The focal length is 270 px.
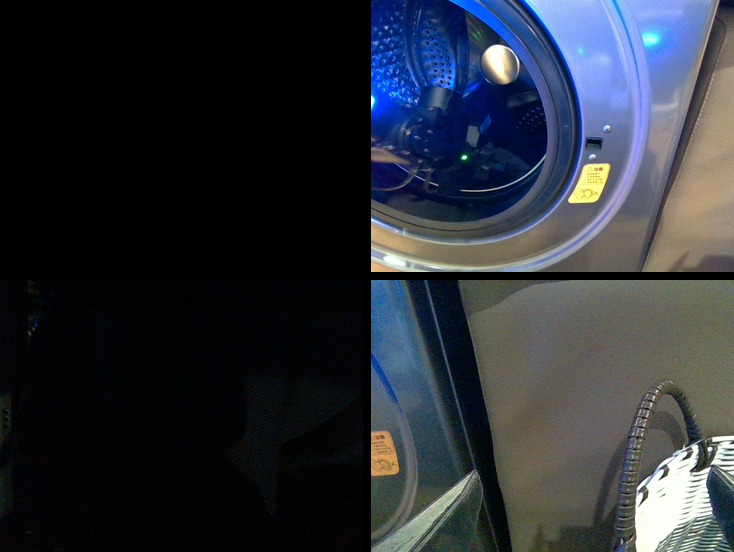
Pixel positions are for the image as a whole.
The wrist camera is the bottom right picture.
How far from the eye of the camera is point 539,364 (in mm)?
253

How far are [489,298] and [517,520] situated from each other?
0.878 ft

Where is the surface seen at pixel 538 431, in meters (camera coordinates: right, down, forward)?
(-0.015, 0.016, 0.290)

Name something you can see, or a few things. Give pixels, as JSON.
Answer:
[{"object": "woven basket", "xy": [690, 521]}]

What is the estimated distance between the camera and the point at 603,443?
28.8 cm

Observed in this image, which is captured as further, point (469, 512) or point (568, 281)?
point (568, 281)

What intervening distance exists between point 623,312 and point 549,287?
6.4cm

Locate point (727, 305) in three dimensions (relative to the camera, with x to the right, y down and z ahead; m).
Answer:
(0.142, -0.090, 0.213)

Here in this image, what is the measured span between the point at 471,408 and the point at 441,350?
0.235 ft

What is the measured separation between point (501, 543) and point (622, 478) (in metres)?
0.299

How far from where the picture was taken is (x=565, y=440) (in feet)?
0.955

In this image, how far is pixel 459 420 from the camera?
292 mm

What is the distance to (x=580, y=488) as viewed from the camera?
12.59 inches

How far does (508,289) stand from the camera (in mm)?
225

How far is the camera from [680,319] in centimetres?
22.1

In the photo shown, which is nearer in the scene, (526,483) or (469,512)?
(469,512)

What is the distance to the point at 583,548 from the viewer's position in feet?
1.198

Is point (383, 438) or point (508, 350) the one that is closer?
point (508, 350)
